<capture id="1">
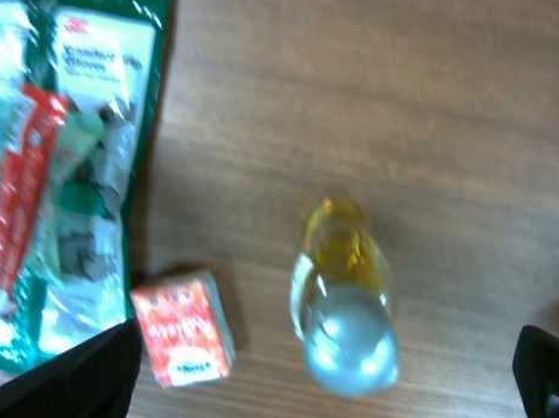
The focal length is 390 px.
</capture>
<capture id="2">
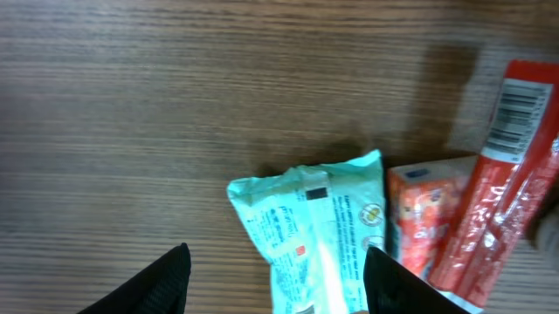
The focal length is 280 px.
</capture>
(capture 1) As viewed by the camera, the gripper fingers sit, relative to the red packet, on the right.
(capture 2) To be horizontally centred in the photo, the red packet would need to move left.
